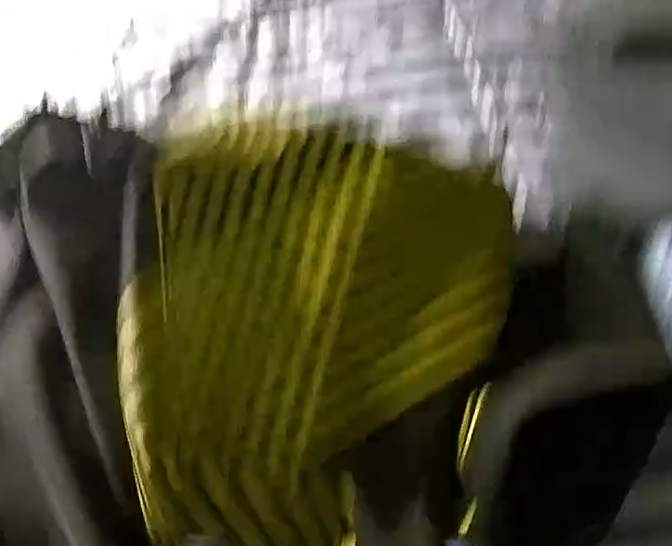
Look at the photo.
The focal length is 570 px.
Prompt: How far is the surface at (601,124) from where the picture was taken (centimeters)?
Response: about 17.2 cm

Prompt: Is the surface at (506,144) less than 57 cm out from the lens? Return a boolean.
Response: true

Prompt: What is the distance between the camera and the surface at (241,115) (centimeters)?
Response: about 29.1 cm

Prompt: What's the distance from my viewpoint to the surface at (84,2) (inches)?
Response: about 18.2 in

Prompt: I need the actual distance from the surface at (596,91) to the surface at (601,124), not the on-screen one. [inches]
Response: about 0.5 in

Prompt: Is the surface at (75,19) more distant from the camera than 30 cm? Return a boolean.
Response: true

